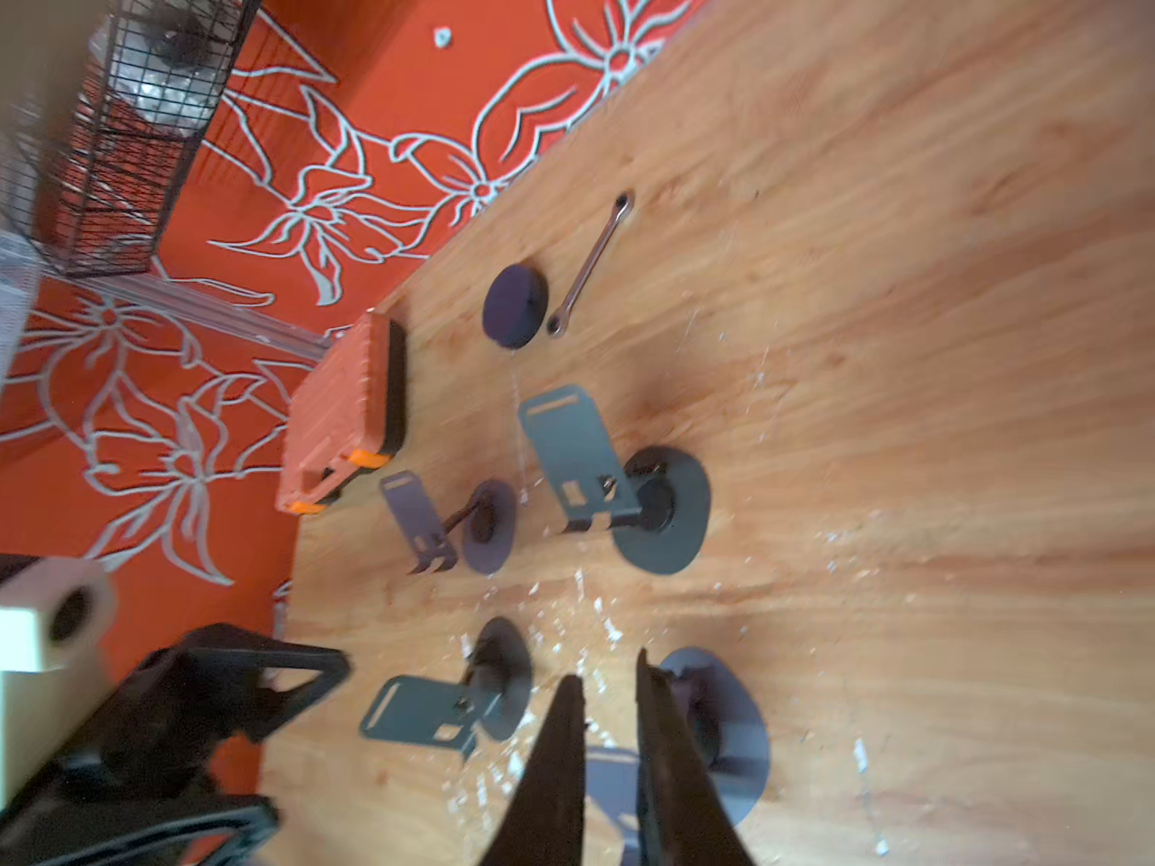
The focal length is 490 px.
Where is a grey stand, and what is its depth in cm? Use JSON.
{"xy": [569, 437], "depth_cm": 28.1}
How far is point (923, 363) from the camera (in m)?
0.25
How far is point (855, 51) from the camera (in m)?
0.32
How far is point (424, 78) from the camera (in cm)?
51.4
